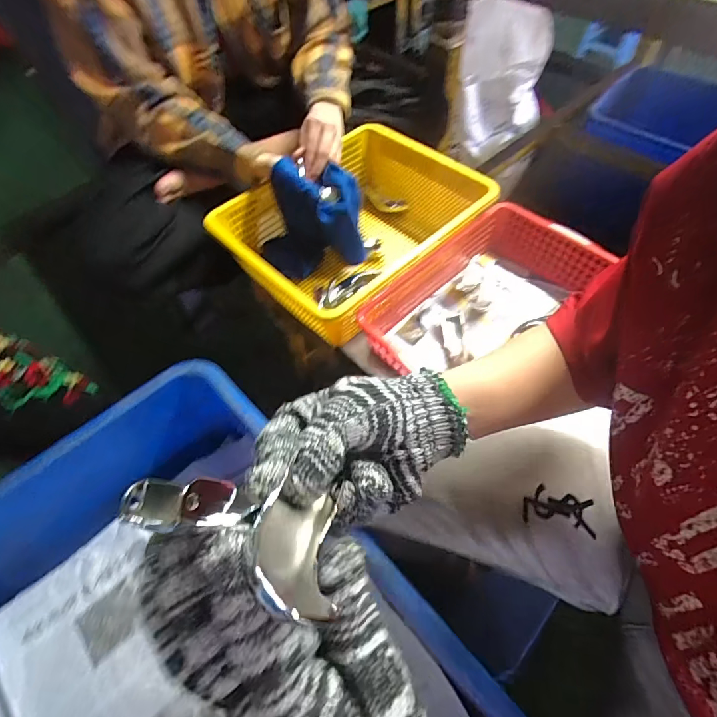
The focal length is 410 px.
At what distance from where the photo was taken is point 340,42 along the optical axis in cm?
78.9

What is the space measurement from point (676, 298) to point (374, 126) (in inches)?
26.35

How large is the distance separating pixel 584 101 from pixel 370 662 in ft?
5.345

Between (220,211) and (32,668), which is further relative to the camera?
(220,211)

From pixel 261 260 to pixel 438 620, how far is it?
473 millimetres

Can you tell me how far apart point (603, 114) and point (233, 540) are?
1490 millimetres

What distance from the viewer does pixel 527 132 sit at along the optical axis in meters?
1.223

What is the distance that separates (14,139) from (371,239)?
1.279 m

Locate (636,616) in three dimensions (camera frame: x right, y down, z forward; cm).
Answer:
(25.0, 23.1, 36.6)

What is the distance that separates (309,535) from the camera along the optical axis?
200mm

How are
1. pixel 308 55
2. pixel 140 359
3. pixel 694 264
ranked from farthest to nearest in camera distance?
pixel 140 359 → pixel 308 55 → pixel 694 264

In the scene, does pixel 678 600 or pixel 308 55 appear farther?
pixel 308 55

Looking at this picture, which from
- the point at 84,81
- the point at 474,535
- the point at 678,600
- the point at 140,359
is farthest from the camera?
the point at 140,359

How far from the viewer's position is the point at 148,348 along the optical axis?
1291 millimetres

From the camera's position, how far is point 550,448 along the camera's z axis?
0.394 m

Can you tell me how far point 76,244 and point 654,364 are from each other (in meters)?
1.924

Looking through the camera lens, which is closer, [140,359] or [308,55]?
[308,55]

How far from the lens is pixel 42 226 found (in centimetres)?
151.0

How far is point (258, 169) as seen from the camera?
2.108ft

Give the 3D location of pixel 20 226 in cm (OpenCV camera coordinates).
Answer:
(-122.7, -48.1, 148.1)

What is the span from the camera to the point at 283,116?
0.889m

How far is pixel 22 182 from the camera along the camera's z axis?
1.366 m

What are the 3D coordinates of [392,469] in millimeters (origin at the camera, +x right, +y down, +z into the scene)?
(21, 68, 251)
